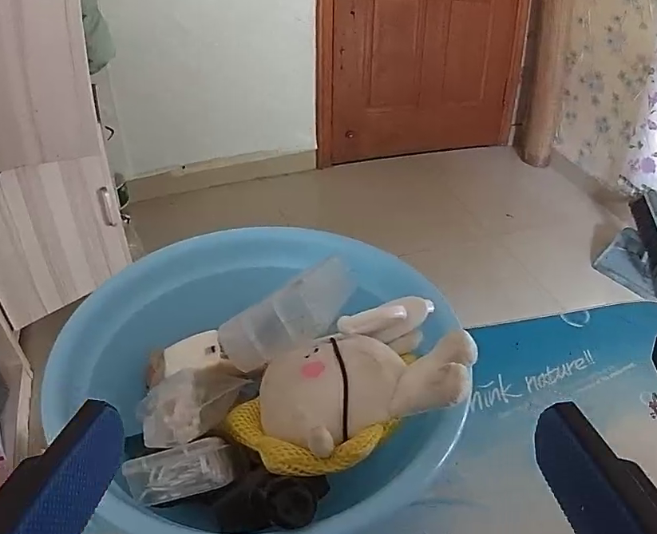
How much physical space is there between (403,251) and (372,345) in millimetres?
1189

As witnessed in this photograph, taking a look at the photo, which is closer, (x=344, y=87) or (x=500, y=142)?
(x=344, y=87)

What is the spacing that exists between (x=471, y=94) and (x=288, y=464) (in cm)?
187.8

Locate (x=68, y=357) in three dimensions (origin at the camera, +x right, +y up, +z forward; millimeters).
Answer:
(-160, -56, 269)

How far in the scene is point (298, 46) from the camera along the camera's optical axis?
4.912 feet

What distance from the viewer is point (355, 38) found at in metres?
1.539

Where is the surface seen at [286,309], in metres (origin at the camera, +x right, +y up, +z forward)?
(-0.022, -0.023, 0.263)

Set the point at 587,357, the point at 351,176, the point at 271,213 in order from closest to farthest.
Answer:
1. the point at 587,357
2. the point at 271,213
3. the point at 351,176

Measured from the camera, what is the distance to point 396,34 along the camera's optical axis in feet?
5.156

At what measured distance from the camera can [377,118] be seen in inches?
68.95

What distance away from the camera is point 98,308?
0.305 m

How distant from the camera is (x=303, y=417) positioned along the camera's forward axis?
8.57 inches

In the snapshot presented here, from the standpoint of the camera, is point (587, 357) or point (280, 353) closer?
point (280, 353)

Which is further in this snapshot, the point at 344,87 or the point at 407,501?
the point at 344,87

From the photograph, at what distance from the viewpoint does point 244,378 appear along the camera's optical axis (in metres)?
0.267

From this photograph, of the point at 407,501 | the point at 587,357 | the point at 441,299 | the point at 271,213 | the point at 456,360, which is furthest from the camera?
the point at 271,213

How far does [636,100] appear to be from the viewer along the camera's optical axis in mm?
1382

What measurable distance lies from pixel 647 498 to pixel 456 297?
122.4 cm

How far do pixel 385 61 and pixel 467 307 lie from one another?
936mm

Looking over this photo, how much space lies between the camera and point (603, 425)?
0.328 meters

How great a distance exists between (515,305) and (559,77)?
40.57 inches

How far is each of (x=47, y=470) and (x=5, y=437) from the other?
3.249ft

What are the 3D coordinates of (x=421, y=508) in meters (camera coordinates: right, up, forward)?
(0.059, -0.155, 0.285)
